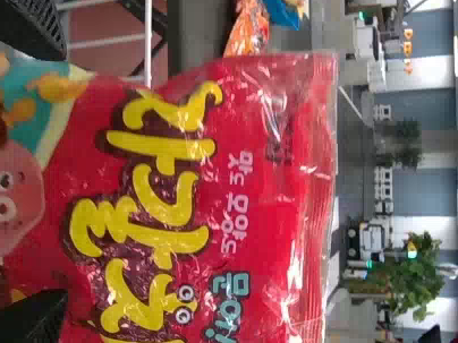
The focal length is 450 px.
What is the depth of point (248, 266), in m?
0.184
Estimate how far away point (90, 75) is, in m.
0.215
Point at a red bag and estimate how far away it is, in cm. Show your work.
Position in the image: (180, 226)
Edge pixels: (22, 235), (324, 246)
Span in pixels = √((324 − 22)² + (246 − 235)²) = 302 px
Actual span ≈ 13.2 cm
Depth = focal length × actual span ÷ span in pixels = 450 × 13.2 ÷ 302 = 19.7 cm
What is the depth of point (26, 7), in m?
0.139
